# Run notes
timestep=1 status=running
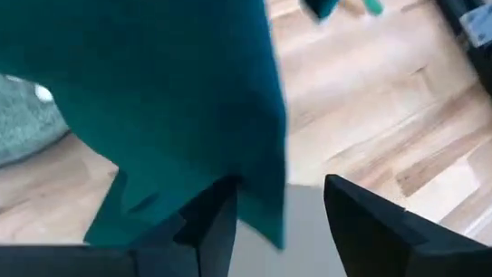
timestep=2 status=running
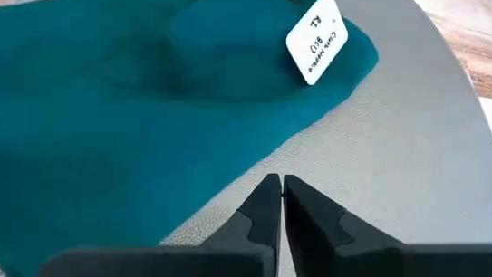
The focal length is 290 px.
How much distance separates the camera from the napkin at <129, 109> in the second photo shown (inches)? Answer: Roughly 5.5 in from the viewpoint.
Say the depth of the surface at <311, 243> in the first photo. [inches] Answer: Looks like 11.9 in.
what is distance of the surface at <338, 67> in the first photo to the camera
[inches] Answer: It's about 14.0 in away.
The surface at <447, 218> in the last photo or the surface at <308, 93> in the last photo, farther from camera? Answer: the surface at <447, 218> in the last photo
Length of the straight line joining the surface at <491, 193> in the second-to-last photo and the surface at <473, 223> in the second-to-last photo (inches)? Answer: Somewhere around 2.2 in.
